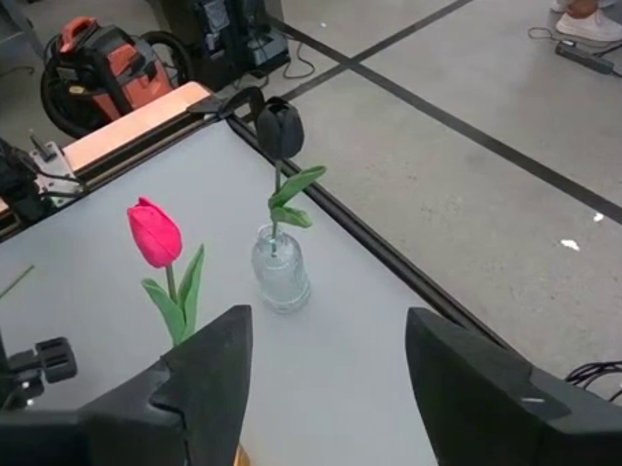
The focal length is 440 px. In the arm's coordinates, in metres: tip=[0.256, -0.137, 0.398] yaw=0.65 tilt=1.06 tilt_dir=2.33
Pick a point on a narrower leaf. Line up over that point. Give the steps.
Narrower leaf: pixel (293, 216)
Going straight down, the gripper lands: below the image
Offset right in the image ≈ -0.045 m
Offset up in the image ≈ 0.217 m
Image right, in the arm's axes = (cos(yaw), sin(yaw)) = (cos(0.65), sin(0.65)) = (0.796, 0.605)
Image up, in the arm's axes = (-sin(yaw), cos(yaw)) = (-0.605, 0.796)
Move = offset right × image right + offset up × image up = -0.045 × (0.796, 0.605) + 0.217 × (-0.605, 0.796) = (-0.167, 0.146) m
New position = tip + move = (0.256, -0.137) + (-0.167, 0.146) = (0.089, 0.009) m
Distance to move = √((-0.167)² + 0.146²) = 0.222 m
Lined up before moving (within 0.02 m)? 0.222 ≥ 0.02, so no
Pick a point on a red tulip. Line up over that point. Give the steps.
Red tulip: pixel (156, 234)
Going straight down, the gripper lands: below the image
Offset right in the image ≈ -0.114 m
Offset up in the image ≈ 0.127 m
Image right, in the arm's axes = (cos(yaw), sin(yaw)) = (cos(0.65), sin(0.65)) = (0.796, 0.605)
Image up, in the arm's axes = (-sin(yaw), cos(yaw)) = (-0.605, 0.796)
Move = offset right × image right + offset up × image up = -0.114 × (0.796, 0.605) + 0.127 × (-0.605, 0.796) = (-0.168, 0.032) m
New position = tip + move = (0.256, -0.137) + (-0.168, 0.032) = (0.088, -0.105) m
Distance to move = √((-0.168)² + 0.032²) = 0.171 m
Lined up before moving (within 0.02 m)? 0.171 ≥ 0.02, so no
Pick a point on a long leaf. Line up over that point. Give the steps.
Long leaf: pixel (189, 289)
Going straight down, the gripper lands: below the image
Offset right in the image ≈ -0.111 m
Offset up in the image ≈ 0.120 m
Image right, in the arm's axes = (cos(yaw), sin(yaw)) = (cos(0.65), sin(0.65)) = (0.796, 0.605)
Image up, in the arm's axes = (-sin(yaw), cos(yaw)) = (-0.605, 0.796)
Move = offset right × image right + offset up × image up = -0.111 × (0.796, 0.605) + 0.120 × (-0.605, 0.796) = (-0.161, 0.028) m
New position = tip + move = (0.256, -0.137) + (-0.161, 0.028) = (0.095, -0.109) m
Distance to move = √((-0.161)² + 0.028²) = 0.163 m
Lined up before moving (within 0.02 m)? 0.163 ≥ 0.02, so no
